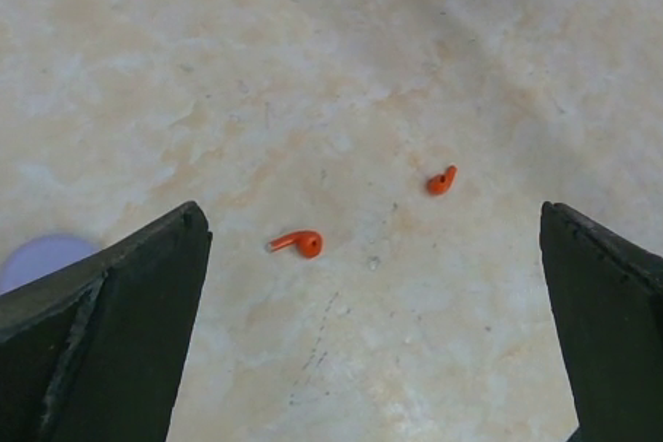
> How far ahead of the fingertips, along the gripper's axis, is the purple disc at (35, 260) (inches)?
2.0 in
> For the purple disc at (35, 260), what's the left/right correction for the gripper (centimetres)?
left 16.6 cm
